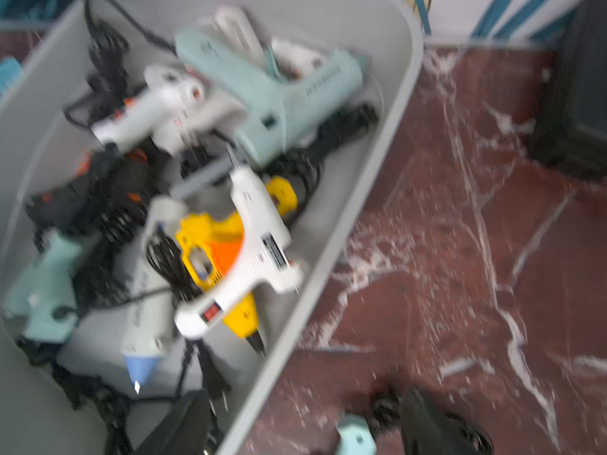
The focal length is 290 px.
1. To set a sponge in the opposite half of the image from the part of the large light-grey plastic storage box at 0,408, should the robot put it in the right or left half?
right
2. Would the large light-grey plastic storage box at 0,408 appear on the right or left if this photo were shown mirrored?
right
